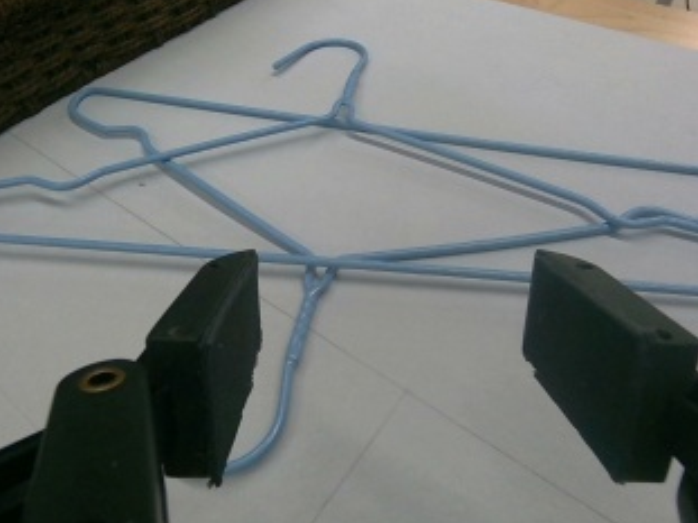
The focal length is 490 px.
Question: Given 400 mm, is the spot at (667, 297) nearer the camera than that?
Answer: yes

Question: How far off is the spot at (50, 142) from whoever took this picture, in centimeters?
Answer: 28.6 cm

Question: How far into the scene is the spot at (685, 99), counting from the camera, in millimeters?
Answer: 278 mm

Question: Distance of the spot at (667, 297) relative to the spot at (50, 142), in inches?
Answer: 13.0 in

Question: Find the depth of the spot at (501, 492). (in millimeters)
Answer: 158 mm

